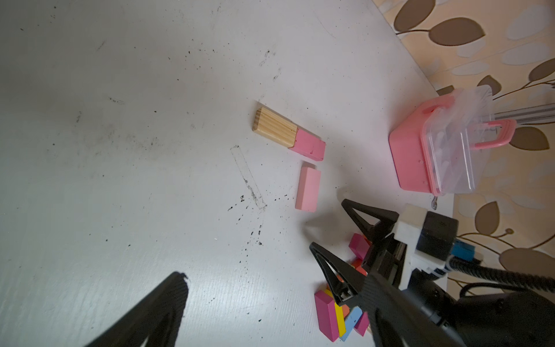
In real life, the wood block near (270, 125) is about 6.2 cm long.
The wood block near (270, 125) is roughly 3.3 cm across.
